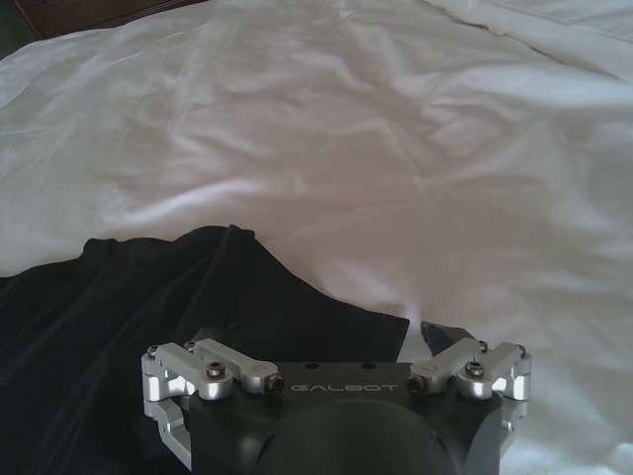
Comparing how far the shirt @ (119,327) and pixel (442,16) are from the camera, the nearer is the shirt @ (119,327).
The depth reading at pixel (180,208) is 38.3 centimetres.
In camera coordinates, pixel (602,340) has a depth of 20.9 centimetres.
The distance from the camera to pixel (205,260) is 29.5 centimetres.
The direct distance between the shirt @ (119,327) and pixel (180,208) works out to 14.1 centimetres.
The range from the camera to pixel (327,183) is 35.7 centimetres.
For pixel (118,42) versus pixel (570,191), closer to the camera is pixel (570,191).
